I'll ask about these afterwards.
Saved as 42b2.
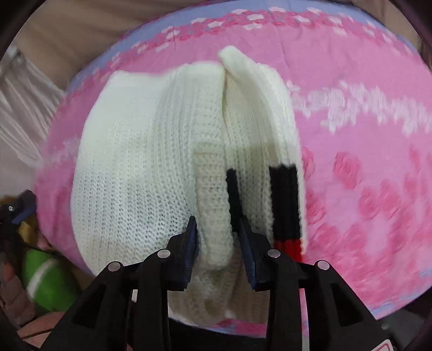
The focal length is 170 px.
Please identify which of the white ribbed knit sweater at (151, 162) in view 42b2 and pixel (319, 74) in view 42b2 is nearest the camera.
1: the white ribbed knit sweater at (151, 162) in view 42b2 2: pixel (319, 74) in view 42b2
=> 1
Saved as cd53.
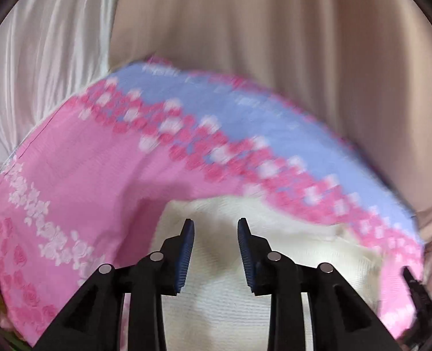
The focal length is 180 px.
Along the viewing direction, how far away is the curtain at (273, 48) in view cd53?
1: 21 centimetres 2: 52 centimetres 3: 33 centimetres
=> 3
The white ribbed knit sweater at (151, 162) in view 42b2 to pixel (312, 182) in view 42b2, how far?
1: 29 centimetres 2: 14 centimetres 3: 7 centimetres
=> 2
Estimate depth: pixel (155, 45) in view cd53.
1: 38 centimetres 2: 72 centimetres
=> 1
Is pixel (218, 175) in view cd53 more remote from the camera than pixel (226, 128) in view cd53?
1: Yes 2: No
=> 2
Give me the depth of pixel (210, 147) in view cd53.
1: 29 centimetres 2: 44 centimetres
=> 1
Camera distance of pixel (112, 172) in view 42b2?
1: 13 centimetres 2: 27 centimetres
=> 1
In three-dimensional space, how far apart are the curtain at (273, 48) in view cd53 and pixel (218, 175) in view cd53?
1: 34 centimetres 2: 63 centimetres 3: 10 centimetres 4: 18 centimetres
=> 1
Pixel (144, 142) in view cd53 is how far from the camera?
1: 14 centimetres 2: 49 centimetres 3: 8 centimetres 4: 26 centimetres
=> 4
